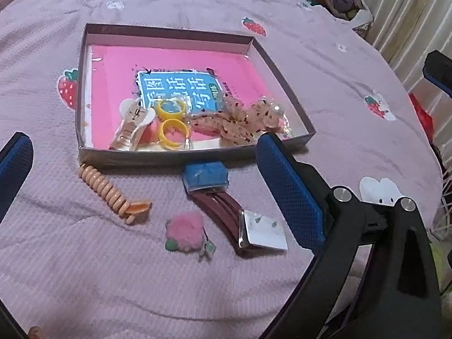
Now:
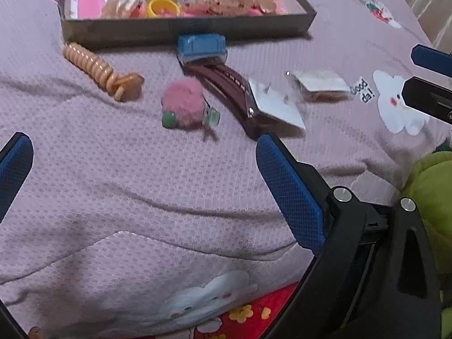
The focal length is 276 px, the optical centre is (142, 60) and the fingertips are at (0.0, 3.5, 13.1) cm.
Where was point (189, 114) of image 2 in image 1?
[190, 244]
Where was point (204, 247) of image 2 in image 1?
out of view
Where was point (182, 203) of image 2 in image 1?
[177, 312]
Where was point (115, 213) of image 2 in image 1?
[123, 319]
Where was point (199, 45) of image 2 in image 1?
[204, 179]
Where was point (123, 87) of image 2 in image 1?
[134, 216]
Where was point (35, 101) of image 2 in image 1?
[54, 218]
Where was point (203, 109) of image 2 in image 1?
[202, 241]
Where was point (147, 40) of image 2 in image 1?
[157, 165]
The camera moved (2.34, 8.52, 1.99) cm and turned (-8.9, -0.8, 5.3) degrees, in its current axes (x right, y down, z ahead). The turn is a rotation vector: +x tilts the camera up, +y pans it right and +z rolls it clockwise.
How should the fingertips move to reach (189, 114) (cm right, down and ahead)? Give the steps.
In image 1: (190, 244)
Lens distortion: too large to triangulate
Depth ≈ 20.7 cm
Right of the camera ≈ 3.7 cm
Down from the camera ≈ 4.1 cm
Offset = (right, down, depth) − fingertips = (3.7, 4.1, 20.7) − (0.0, 3.5, 13.1) = (3.7, 0.6, 7.6) cm
Between the fingers? no
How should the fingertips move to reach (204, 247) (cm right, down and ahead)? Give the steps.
In image 1: out of view, so can't triangulate
Depth ≈ 15.3 cm
Right of the camera ≈ 4.2 cm
Down from the camera ≈ 12.8 cm
Offset = (right, down, depth) − fingertips = (4.2, 12.8, 15.3) − (0.0, 3.5, 13.1) = (4.2, 9.3, 2.2) cm
Between the fingers? no
